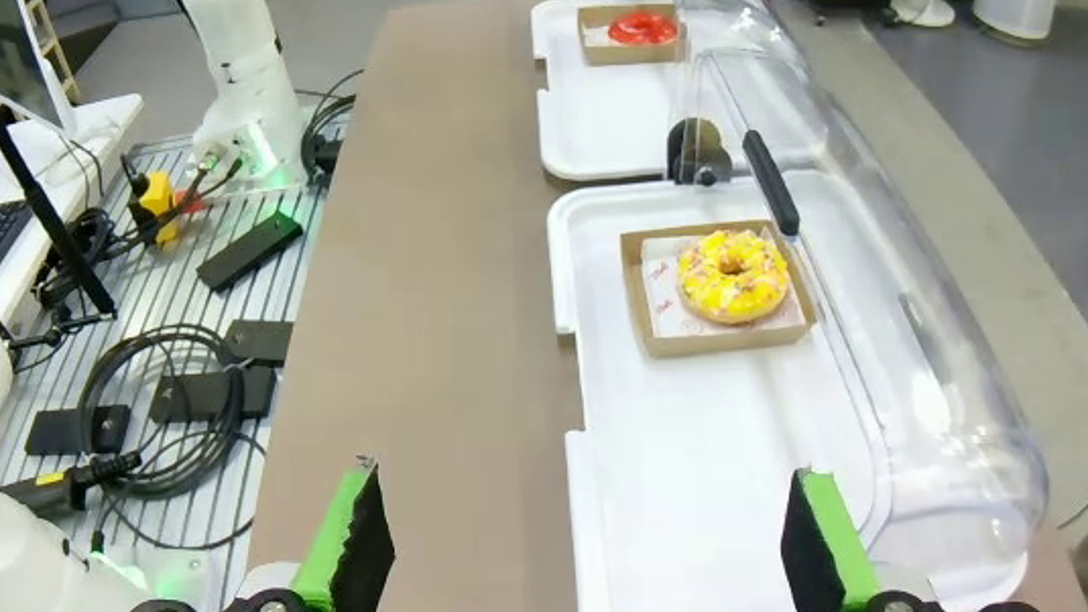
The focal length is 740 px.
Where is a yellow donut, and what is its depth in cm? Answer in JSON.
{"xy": [735, 279], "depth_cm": 59.8}
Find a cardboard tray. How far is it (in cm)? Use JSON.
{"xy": [594, 17], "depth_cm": 100.9}
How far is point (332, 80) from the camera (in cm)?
270.4
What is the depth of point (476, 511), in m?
0.506
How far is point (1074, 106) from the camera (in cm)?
241.5
